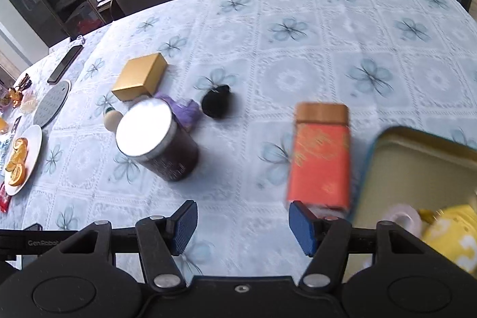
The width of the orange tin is 2.3 inches.
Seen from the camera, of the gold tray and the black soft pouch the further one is the black soft pouch.
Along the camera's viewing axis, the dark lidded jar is 10.3 inches out.
